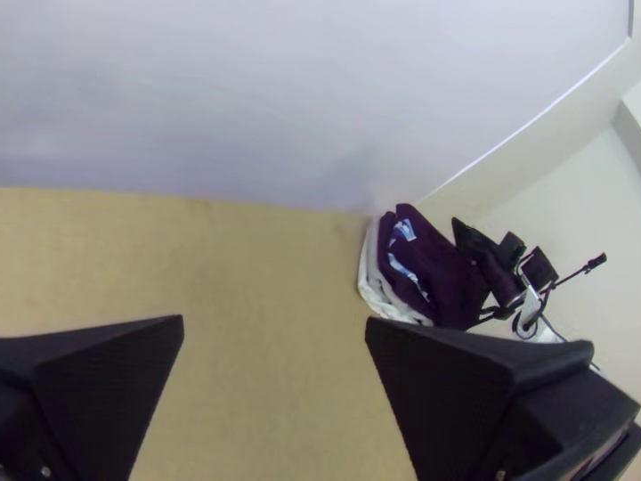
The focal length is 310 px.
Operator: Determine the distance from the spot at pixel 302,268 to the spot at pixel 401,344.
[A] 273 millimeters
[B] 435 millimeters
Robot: B
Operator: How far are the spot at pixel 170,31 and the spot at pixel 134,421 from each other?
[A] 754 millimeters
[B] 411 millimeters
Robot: B
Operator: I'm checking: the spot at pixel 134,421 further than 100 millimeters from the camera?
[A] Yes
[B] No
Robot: B
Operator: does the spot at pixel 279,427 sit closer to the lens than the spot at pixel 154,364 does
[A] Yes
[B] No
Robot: B
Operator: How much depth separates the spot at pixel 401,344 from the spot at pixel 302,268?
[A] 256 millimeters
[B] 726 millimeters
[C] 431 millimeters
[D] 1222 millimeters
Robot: C
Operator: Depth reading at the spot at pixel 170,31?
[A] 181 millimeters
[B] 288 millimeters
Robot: B
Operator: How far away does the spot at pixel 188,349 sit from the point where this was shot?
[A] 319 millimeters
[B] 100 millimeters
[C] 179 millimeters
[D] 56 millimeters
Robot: A
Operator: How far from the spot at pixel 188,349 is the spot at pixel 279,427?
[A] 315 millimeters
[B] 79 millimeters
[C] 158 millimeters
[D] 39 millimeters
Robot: C
